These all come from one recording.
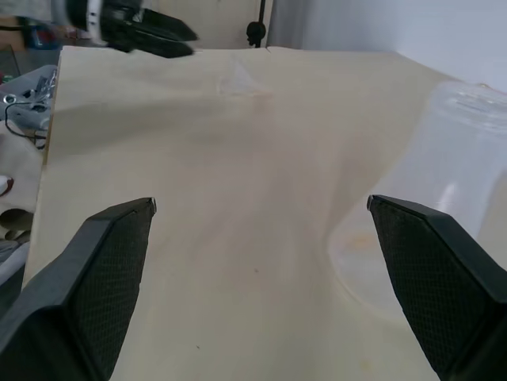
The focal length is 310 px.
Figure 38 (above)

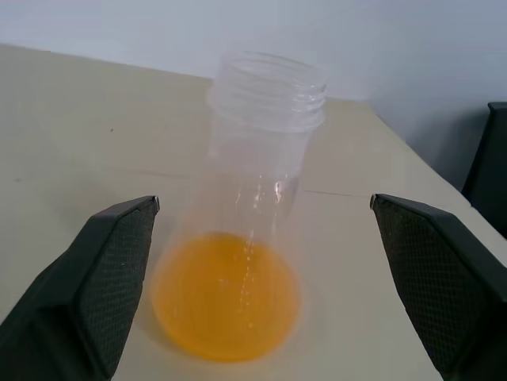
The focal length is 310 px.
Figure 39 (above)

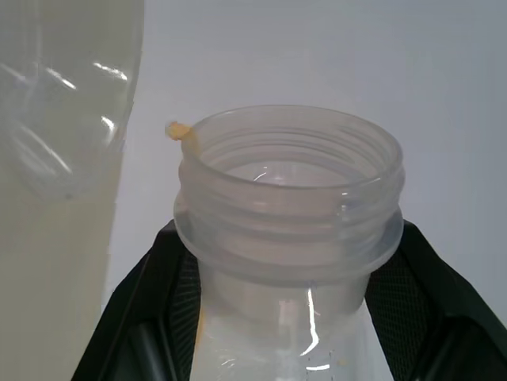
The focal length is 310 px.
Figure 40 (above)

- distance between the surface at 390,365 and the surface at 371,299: 0.015 m.
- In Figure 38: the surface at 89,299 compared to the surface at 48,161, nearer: The surface at 89,299.
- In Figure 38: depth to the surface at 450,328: 0.064 m.
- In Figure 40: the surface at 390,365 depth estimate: 0.071 m.
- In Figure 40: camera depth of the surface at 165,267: 0.066 m.
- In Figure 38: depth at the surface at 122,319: 0.074 m.
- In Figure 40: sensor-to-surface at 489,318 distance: 0.061 m.
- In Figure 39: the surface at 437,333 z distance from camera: 0.068 m.
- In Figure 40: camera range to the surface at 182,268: 0.066 m.
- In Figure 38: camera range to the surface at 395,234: 0.086 m.
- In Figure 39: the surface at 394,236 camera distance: 0.088 m.
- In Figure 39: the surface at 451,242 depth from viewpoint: 0.066 m.
